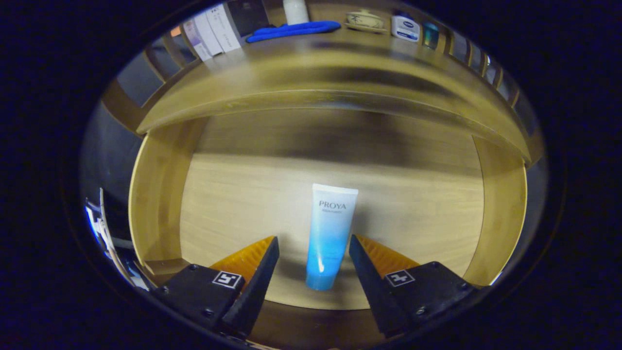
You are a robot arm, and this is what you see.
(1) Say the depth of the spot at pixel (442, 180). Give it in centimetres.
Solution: 15.7 centimetres
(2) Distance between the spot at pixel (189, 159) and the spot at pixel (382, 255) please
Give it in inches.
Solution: 11.8 inches
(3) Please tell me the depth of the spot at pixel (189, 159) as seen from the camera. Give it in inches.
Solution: 7.8 inches
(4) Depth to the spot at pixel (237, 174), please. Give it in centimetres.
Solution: 18.7 centimetres
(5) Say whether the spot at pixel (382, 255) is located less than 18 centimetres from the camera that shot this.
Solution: yes
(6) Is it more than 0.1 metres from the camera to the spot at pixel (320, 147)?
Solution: yes
